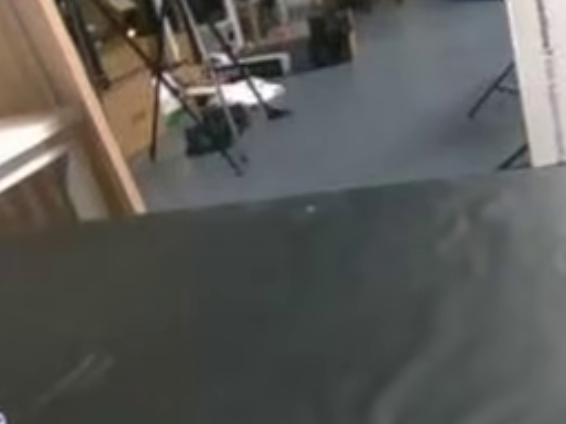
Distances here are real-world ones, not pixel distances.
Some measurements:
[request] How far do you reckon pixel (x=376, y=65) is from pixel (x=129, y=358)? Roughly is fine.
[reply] Around 4.7 meters, point to point.
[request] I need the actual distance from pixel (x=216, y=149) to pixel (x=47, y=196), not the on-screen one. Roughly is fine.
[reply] approx 2.5 meters
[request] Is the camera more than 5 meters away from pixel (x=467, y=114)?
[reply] No
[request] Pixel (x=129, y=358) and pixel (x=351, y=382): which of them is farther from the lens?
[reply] Pixel (x=129, y=358), it's more distant.
